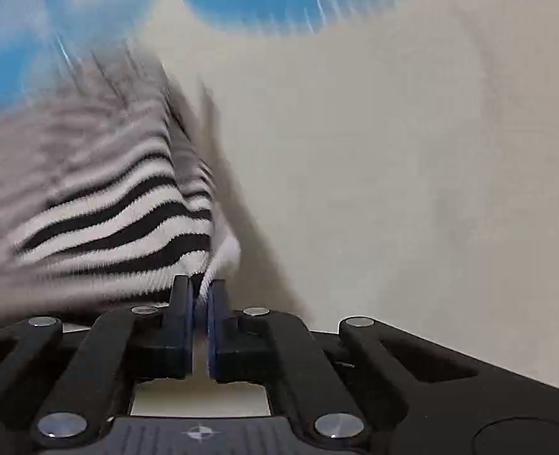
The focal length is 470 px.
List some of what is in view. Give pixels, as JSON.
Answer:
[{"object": "cloth", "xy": [122, 218]}]

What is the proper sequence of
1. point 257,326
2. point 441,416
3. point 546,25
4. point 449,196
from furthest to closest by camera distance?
point 546,25 > point 449,196 > point 257,326 > point 441,416

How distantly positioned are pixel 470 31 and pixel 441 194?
0.159 m

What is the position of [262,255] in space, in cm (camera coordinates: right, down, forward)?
(-1.0, 1.6, 26.9)

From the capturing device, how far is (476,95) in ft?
0.989

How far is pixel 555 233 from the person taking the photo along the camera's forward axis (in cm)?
24.5

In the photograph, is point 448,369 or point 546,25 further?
point 546,25

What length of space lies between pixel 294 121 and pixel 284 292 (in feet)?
0.402

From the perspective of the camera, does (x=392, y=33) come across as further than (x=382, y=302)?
Yes

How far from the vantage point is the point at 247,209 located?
0.286 metres

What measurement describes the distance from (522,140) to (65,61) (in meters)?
0.405

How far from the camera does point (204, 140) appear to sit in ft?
1.049

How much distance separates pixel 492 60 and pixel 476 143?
0.085 metres

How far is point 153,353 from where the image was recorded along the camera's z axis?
8.7 centimetres

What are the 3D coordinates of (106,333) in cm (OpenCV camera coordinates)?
(-3.2, 2.1, 8.5)

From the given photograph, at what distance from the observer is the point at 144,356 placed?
86mm

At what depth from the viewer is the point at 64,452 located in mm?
50

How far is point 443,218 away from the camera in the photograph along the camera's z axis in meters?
0.263
